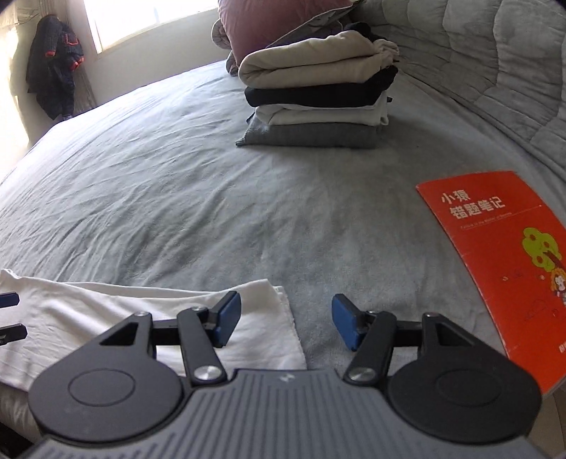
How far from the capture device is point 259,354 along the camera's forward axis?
0.529 feet

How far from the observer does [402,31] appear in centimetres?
48.9

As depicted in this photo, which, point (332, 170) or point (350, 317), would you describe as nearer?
point (350, 317)

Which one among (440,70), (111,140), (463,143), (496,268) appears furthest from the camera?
(111,140)

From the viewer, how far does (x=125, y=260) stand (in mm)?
245

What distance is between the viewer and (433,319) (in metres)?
0.08

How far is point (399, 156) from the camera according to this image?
0.30 m

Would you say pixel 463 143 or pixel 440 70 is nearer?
pixel 463 143

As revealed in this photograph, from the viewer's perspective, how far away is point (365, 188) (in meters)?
0.27

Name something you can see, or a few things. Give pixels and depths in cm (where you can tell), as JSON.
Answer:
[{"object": "dark coat", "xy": [53, 81]}, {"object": "red book", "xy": [502, 254], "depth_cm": 17.3}]

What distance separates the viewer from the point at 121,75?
1.93 metres

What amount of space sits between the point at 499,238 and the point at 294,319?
19.9 cm

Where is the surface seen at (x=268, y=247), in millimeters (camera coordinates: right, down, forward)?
(-15, 11, 231)

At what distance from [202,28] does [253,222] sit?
258.9 cm

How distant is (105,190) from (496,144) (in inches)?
25.09

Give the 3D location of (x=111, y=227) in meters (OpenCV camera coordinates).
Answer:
(-0.226, -0.008, 0.289)

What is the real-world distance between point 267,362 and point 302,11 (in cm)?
80.4

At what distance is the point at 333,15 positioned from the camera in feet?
2.13
